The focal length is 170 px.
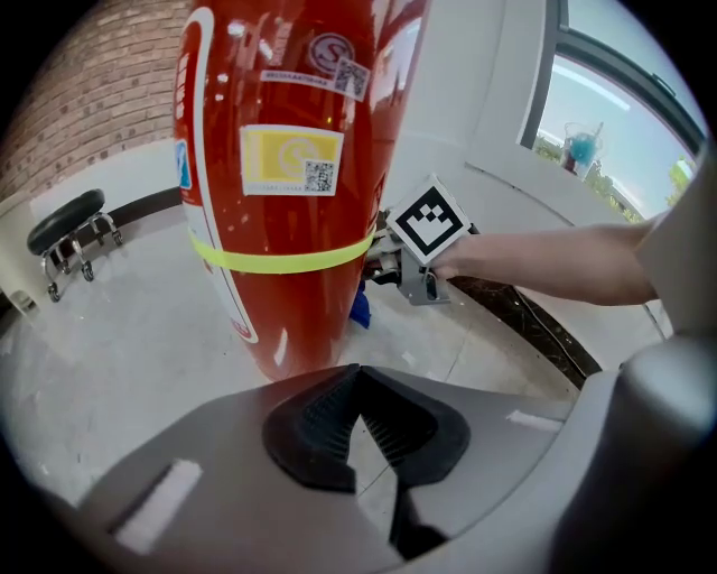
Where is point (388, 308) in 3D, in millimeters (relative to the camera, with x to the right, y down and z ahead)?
(64, 52, 344)

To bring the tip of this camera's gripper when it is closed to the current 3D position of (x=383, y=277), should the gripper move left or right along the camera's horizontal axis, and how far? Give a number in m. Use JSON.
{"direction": "right", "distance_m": 0.027}

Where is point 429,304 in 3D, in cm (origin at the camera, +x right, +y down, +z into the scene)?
(10.3, 2.9, 23.0)

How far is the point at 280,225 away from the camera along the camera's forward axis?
62 mm

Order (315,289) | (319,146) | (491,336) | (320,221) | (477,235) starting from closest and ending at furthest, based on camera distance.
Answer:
(319,146) < (320,221) < (315,289) < (477,235) < (491,336)

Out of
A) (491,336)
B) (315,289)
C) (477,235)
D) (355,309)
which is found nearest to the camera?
(315,289)

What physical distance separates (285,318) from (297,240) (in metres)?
0.054

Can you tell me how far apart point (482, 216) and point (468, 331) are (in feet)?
0.898

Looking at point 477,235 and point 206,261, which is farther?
point 477,235

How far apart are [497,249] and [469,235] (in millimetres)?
38

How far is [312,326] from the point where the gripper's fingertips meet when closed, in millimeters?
46

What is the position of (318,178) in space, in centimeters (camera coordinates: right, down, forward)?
(-1.4, -3.9, 5.6)

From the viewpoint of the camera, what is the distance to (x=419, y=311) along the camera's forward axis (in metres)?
0.356

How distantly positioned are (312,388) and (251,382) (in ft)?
0.601

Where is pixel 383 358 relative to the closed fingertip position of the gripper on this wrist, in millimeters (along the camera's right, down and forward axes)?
(35, 68, 151)

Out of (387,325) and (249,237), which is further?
(387,325)

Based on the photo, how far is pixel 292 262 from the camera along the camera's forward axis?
7.5cm

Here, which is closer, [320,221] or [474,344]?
[320,221]

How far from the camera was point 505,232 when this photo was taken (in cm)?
31.1

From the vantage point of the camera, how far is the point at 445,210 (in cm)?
14.3

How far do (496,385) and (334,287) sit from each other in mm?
374

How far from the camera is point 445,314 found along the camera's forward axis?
14.29 inches

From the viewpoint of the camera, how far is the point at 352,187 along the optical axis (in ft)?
0.219

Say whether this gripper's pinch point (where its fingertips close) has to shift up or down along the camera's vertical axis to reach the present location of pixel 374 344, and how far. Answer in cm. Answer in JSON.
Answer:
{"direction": "down", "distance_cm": 5.0}

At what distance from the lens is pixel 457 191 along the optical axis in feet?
1.162

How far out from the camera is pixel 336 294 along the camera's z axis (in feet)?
0.352

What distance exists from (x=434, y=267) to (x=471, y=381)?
0.228 meters
